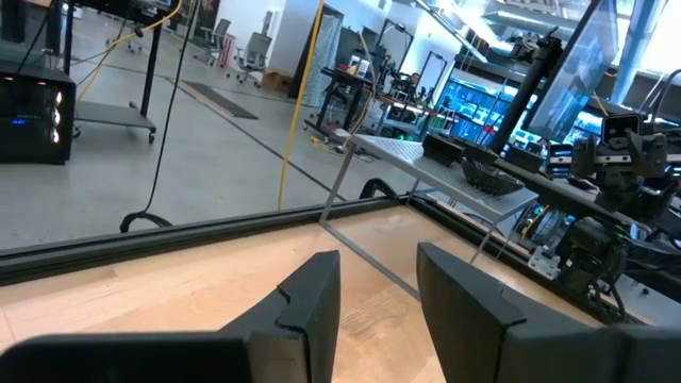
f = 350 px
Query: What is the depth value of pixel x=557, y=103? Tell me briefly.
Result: Along the camera's viewing axis, pixel x=557, y=103 is 113.9 cm out.
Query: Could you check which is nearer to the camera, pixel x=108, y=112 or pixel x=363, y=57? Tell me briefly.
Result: Looking at pixel x=108, y=112 and pixel x=363, y=57, what sits nearer the lens is pixel x=108, y=112.
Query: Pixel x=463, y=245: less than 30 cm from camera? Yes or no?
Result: No.
